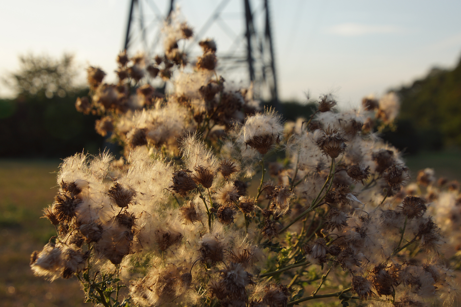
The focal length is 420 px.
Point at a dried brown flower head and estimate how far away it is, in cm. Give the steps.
Pixel: (382, 280)
Endpoints: (378, 264), (386, 295)
Span in pixels = √((386 − 378)² + (295 − 264)²) = 32 px
Real span ≈ 1.6 cm
Depth = focal length × real span ÷ span in pixels = 420 × 1.6 ÷ 32 = 21.0 cm
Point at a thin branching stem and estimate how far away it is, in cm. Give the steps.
Pixel: (316, 198)
Endpoints: (281, 232), (333, 158)
Span in pixels = √((333 − 281)² + (232 − 158)²) = 90 px
Real span ≈ 5.2 cm
Depth = focal length × real span ÷ span in pixels = 420 × 5.2 ÷ 90 = 24.3 cm
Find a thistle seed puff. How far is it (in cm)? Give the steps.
Pixel: (263, 131)
Endpoints: (246, 145), (279, 115)
Span in pixels = √((279 − 246)² + (145 − 115)²) = 45 px
Real span ≈ 2.6 cm
Depth = focal length × real span ÷ span in pixels = 420 × 2.6 ÷ 45 = 24.3 cm
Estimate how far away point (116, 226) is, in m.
0.213
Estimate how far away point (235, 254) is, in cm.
21.9
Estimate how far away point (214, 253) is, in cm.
21.3
